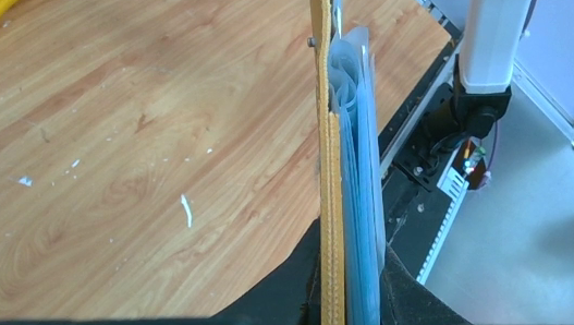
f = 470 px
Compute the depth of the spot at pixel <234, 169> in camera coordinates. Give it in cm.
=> 52.1
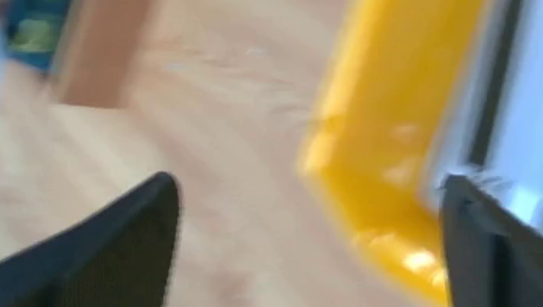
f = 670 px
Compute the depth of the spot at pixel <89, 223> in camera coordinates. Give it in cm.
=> 11.6
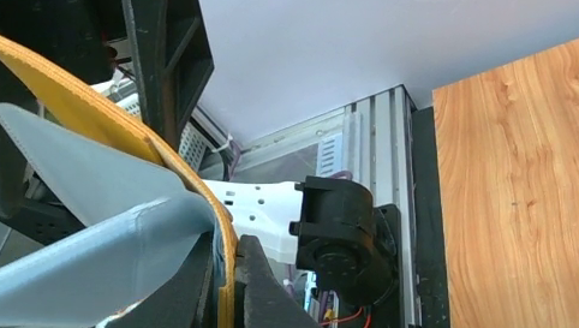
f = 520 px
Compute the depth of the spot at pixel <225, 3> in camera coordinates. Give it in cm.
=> 67.4
